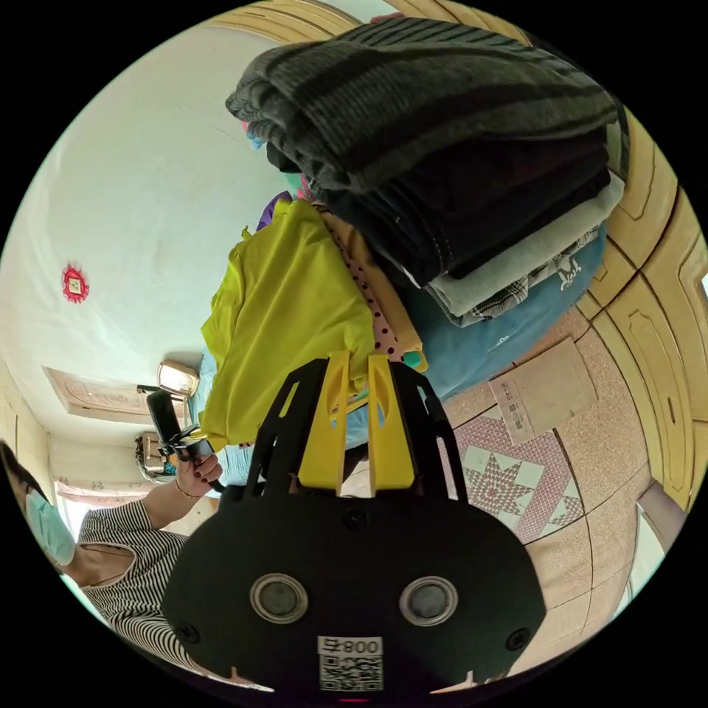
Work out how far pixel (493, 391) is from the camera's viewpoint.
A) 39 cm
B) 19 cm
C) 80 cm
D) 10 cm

C

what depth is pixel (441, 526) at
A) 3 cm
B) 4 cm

B

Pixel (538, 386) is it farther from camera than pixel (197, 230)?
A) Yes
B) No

B

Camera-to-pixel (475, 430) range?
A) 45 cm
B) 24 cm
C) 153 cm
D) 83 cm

D

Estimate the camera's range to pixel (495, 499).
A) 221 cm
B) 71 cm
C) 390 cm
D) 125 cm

B

